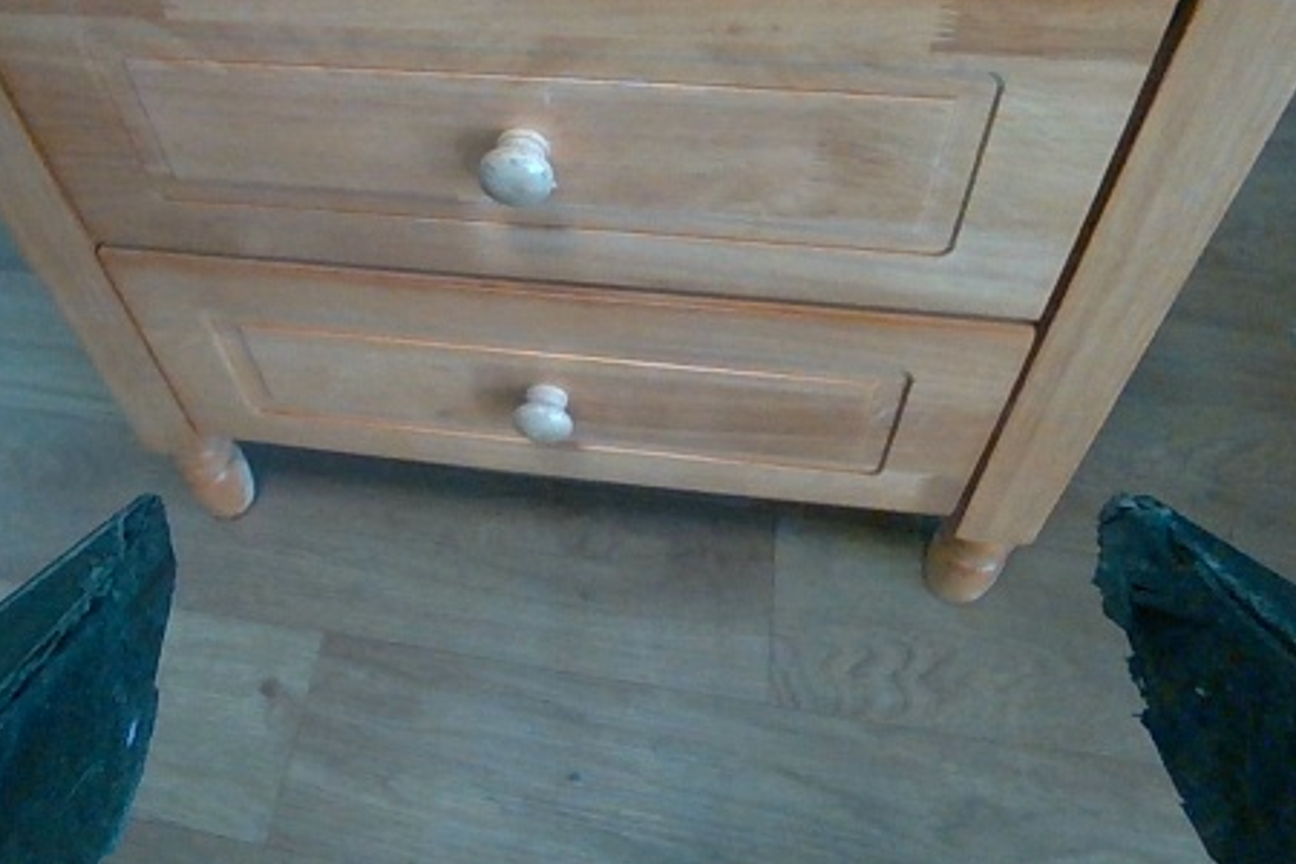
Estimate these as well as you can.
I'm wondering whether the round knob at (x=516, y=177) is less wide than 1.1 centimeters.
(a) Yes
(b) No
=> (b)
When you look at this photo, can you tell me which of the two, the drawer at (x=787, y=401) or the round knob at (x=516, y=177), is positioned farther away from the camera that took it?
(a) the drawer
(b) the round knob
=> (a)
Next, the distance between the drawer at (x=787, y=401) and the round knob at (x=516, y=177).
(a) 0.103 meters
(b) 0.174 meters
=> (b)
